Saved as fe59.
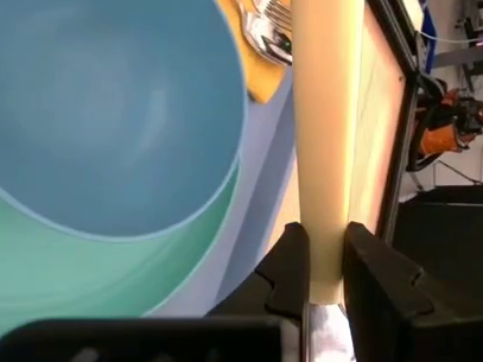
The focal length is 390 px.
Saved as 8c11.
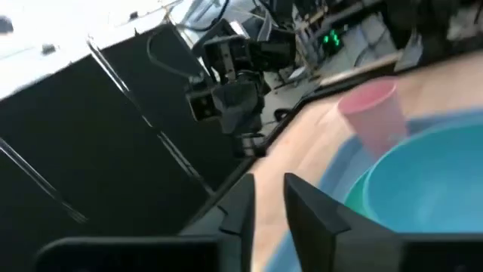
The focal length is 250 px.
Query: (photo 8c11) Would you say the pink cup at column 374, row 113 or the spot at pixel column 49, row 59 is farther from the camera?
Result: the spot at pixel column 49, row 59
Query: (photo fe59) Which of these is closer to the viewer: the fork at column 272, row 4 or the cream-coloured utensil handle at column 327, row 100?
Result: the cream-coloured utensil handle
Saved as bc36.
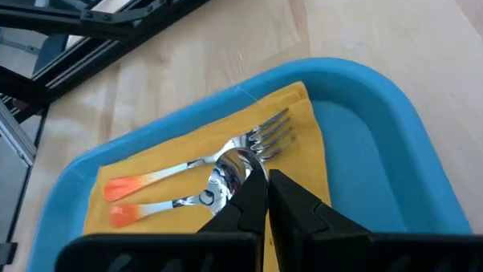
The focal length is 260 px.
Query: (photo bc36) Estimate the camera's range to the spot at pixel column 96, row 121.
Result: 13.0 inches
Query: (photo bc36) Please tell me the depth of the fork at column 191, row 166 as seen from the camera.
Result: 8.1 inches
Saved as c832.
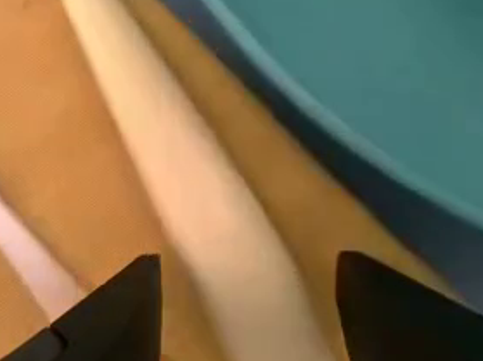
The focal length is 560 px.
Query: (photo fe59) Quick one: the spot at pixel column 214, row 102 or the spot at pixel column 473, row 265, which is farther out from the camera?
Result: the spot at pixel column 473, row 265
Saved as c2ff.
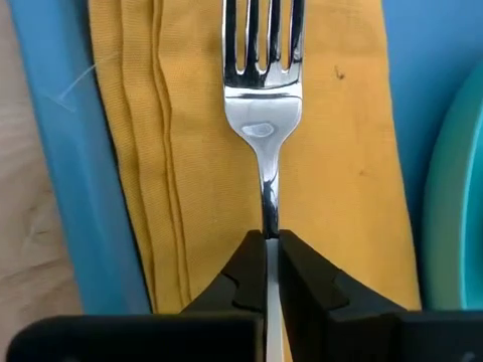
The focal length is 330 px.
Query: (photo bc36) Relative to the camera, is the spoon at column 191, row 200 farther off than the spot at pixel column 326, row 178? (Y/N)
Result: Y
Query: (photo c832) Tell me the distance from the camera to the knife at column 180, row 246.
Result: 4.2 inches
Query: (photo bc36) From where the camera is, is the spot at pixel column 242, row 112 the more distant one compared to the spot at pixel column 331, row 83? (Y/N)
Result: Y
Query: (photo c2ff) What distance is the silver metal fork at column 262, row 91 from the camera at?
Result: 3.7 inches
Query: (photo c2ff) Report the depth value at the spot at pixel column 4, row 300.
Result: 3.3 inches
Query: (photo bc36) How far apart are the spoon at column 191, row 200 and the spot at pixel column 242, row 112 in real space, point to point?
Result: 3.0 inches
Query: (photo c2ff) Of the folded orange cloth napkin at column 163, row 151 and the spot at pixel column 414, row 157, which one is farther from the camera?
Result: the spot at pixel column 414, row 157
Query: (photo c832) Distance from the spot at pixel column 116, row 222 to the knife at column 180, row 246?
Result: 0.6 inches
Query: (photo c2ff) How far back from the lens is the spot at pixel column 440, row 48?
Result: 7.4 inches
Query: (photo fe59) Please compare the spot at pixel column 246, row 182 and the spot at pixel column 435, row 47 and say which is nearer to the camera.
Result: the spot at pixel column 246, row 182
